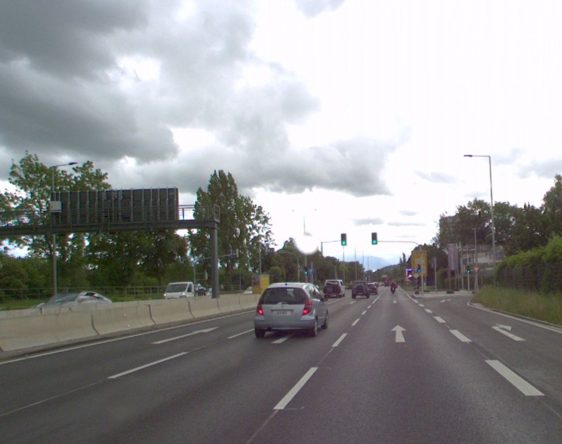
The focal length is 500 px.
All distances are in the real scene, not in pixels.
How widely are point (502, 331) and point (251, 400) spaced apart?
31.9 ft

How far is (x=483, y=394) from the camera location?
5.99m

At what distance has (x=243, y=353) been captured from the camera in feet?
36.7

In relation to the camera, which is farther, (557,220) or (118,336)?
(557,220)

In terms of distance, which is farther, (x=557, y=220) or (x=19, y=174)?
(x=557, y=220)

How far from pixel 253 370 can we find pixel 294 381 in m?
1.50

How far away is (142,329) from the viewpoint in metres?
17.4

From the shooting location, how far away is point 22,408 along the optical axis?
6795mm

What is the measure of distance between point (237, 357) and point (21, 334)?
18.5 ft

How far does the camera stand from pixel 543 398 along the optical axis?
18.3 ft

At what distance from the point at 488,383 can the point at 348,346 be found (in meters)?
5.09

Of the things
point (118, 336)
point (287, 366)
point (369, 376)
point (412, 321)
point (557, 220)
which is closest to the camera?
point (369, 376)

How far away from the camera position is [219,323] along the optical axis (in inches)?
801

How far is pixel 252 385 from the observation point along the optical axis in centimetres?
754

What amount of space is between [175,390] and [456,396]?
4.00 m

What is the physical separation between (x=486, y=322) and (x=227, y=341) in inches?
369

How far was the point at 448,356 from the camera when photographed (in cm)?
927

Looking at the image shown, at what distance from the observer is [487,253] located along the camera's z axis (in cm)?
7260

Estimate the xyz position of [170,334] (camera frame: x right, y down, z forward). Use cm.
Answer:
(-320, 346, 1604)

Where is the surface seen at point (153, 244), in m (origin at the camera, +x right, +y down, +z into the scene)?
(-16.41, 3.39, 73.64)

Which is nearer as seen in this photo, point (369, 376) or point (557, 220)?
point (369, 376)

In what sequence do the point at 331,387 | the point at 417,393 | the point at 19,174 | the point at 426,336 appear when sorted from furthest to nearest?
the point at 19,174 → the point at 426,336 → the point at 331,387 → the point at 417,393

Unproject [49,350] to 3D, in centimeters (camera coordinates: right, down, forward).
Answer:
(-522, 305, 1284)
